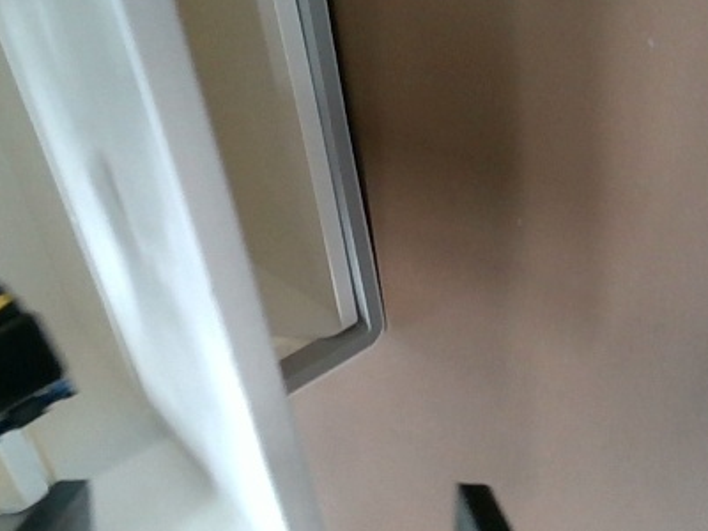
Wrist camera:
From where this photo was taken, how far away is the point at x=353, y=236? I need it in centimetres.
40.0 cm

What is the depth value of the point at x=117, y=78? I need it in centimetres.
15.9 cm

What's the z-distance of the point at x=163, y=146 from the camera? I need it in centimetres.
14.9 cm

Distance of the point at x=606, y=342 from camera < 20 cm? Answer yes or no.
no

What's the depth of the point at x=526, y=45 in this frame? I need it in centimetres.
25.9 cm

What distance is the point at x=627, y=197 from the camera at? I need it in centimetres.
25.0 cm

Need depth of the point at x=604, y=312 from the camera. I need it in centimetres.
28.2 cm

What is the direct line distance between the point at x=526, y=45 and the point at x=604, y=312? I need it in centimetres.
11.0 cm

